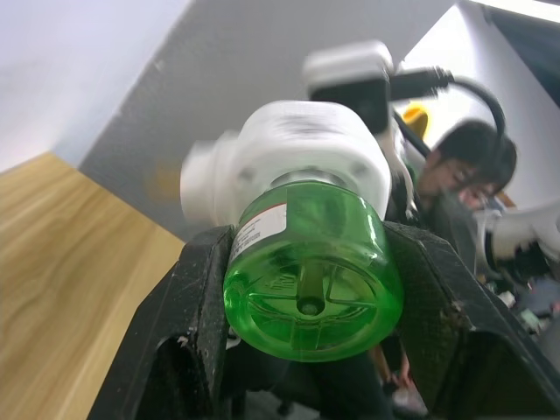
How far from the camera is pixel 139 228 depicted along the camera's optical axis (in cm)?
52.5

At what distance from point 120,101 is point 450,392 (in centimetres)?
71.8

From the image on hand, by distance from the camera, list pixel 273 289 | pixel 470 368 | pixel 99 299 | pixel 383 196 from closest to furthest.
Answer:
pixel 470 368
pixel 273 289
pixel 383 196
pixel 99 299

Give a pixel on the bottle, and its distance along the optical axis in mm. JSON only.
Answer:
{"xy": [313, 272], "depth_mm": 77}

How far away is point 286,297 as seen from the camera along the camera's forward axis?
82mm

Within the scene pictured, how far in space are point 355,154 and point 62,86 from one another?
412 millimetres

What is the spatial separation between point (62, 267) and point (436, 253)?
0.41 metres

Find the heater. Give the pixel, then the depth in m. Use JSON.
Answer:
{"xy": [306, 149], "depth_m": 0.109}

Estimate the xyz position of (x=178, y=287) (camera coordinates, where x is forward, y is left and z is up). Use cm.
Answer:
(6.7, 2.0, -1.6)

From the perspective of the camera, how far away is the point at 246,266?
0.08 meters

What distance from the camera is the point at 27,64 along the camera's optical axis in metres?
0.30

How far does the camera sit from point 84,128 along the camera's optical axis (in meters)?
0.57

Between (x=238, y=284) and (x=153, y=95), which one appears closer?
(x=238, y=284)

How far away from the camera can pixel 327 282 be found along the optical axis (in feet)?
0.26

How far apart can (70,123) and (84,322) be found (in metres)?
0.31

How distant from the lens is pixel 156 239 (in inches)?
21.08

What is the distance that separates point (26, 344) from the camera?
29.0 cm

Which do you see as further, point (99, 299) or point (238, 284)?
point (99, 299)

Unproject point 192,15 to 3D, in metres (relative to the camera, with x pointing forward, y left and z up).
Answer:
(0.608, 0.153, 0.336)
